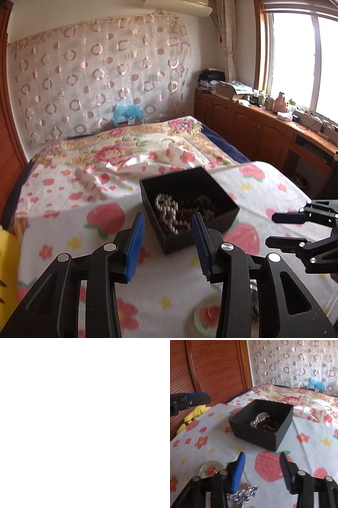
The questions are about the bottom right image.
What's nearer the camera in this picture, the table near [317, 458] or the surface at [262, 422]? table near [317, 458]
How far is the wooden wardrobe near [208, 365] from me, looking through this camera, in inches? 30.3
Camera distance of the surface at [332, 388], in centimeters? 126.7
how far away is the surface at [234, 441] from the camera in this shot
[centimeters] 24.7
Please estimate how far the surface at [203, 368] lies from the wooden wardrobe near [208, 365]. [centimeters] 7.4
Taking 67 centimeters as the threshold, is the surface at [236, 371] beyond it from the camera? Yes.
